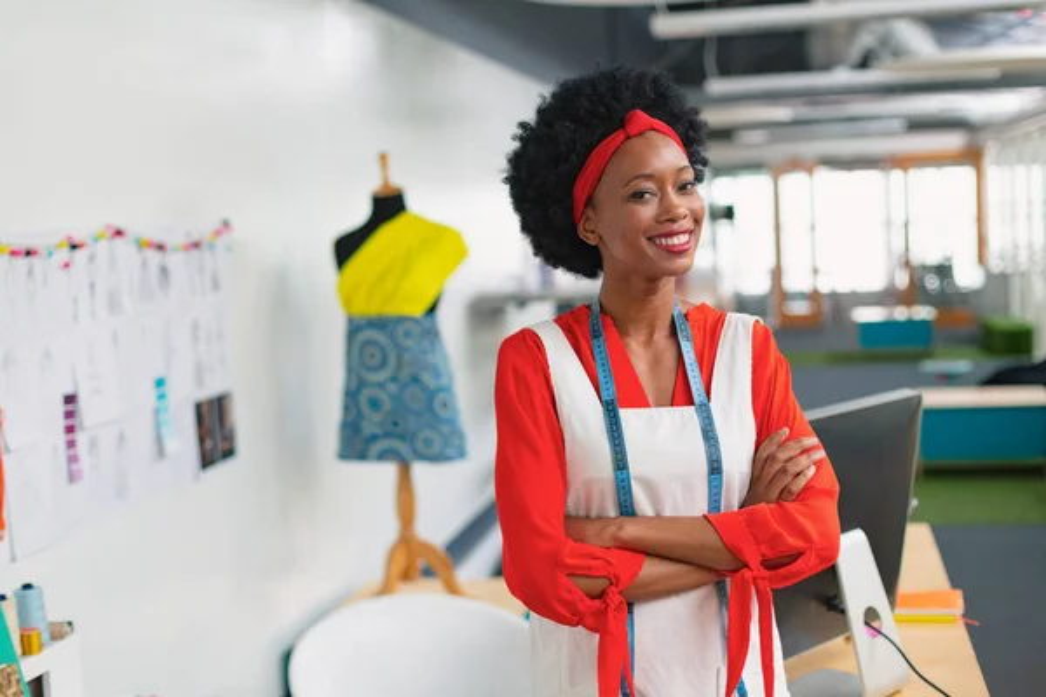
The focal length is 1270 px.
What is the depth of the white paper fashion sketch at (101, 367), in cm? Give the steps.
Endpoints: (91, 321), (103, 424)
Physical size: about 23.8 cm
Size in pixels = sqrt((103 - 91)^2 + (424 - 321)^2) = 104 px
Depth = focal length * physical size / size in pixels = 1270 * 23.8 / 104 = 290.6 cm
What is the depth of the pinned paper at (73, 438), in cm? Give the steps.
Endpoints: (69, 392), (74, 483)
Physical size: about 20.1 cm
Size in pixels = sqrt((74 - 69)^2 + (483 - 392)^2) = 91 px
Depth = focal length * physical size / size in pixels = 1270 * 20.1 / 91 = 280.5 cm
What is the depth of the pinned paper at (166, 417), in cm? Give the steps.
Endpoints: (160, 376), (167, 456)
Physical size: about 20.8 cm
Size in pixels = sqrt((167 - 160)^2 + (456 - 376)^2) = 80 px
Depth = focal length * physical size / size in pixels = 1270 * 20.8 / 80 = 330.2 cm
